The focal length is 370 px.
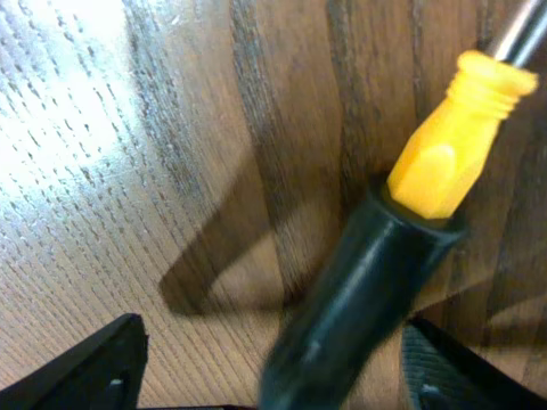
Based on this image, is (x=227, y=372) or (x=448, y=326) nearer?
(x=448, y=326)

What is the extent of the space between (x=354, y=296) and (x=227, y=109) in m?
0.045

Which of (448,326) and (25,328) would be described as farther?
(25,328)

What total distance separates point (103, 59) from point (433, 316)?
9.1cm

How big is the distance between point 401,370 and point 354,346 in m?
0.032

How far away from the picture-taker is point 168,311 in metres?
0.105

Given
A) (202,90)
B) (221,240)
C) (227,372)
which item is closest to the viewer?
(202,90)

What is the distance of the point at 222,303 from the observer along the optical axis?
0.326 ft

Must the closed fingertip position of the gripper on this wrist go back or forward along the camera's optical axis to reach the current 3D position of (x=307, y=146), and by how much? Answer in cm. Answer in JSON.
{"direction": "back", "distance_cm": 2.5}

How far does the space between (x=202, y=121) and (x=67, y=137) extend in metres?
0.030

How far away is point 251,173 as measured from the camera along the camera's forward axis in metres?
0.075

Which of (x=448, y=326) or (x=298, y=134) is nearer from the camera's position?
(x=298, y=134)

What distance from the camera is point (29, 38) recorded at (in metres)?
0.065

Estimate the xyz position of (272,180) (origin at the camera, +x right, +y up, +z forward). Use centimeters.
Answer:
(0.0, 0.5, 7.5)

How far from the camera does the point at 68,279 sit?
0.338 feet

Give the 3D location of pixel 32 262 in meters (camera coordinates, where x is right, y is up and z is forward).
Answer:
(-0.066, -0.016, 0.101)

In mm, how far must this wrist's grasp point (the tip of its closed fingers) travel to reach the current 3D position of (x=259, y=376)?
31

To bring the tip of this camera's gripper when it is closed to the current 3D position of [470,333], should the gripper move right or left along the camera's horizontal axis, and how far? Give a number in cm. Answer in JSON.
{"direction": "right", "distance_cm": 5.0}

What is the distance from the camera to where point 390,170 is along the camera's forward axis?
70mm

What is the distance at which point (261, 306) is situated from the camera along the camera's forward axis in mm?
98

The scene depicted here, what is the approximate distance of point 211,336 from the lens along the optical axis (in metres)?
0.109

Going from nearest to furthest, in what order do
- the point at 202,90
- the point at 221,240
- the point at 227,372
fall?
the point at 202,90 → the point at 221,240 → the point at 227,372

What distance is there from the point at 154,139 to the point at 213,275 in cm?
3.8

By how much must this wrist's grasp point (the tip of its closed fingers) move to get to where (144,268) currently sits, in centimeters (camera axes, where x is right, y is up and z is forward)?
(-3.4, 1.8, 0.1)

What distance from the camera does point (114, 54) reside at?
0.213 feet

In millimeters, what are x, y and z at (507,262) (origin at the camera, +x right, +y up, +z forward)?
(51, -12, 79)

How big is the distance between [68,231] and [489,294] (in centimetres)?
10.2
